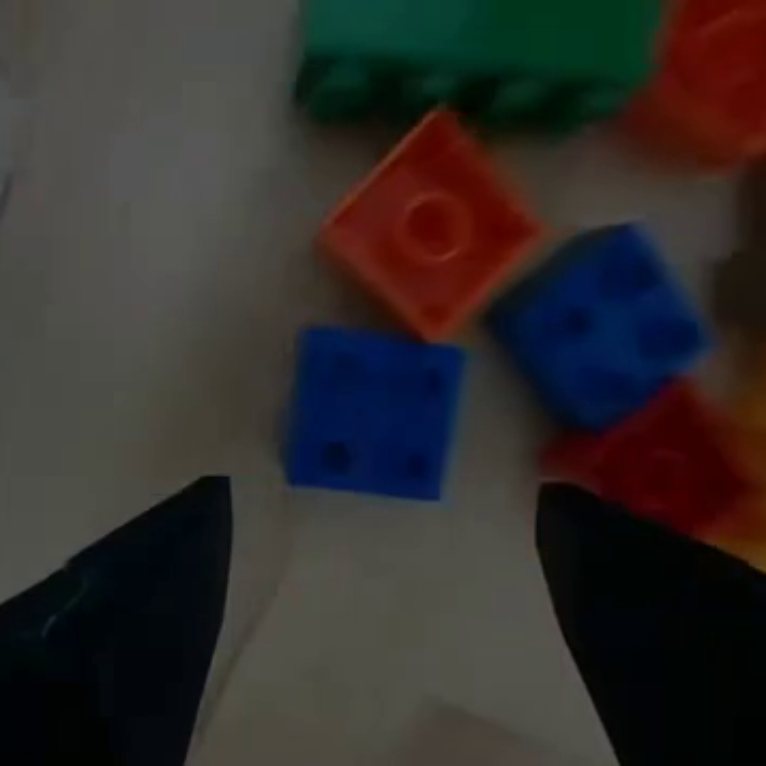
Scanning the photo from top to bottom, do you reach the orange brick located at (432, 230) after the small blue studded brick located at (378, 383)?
no
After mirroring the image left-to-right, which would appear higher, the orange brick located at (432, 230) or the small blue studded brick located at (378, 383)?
the orange brick
